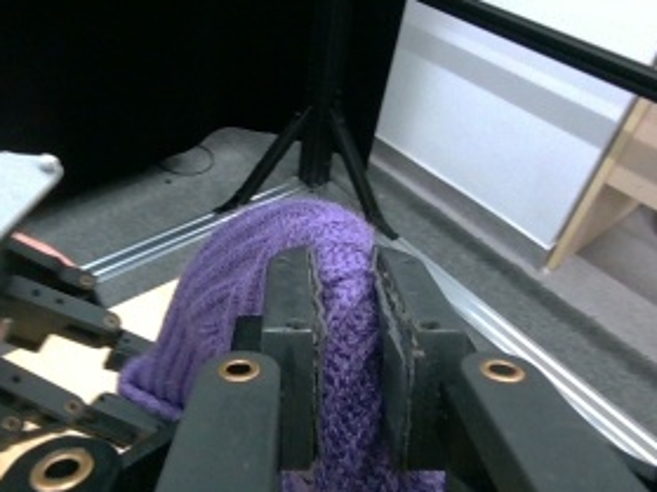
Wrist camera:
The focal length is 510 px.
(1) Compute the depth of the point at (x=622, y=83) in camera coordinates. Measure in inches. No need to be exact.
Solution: around 36 in
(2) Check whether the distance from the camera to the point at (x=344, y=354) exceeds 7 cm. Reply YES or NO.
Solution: YES
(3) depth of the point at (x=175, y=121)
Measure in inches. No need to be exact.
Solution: around 63 in
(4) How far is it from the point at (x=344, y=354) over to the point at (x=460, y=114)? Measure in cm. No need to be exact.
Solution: around 158 cm
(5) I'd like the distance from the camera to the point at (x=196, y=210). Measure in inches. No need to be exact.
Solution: around 64 in
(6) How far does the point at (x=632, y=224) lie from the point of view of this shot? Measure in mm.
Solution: around 1733 mm
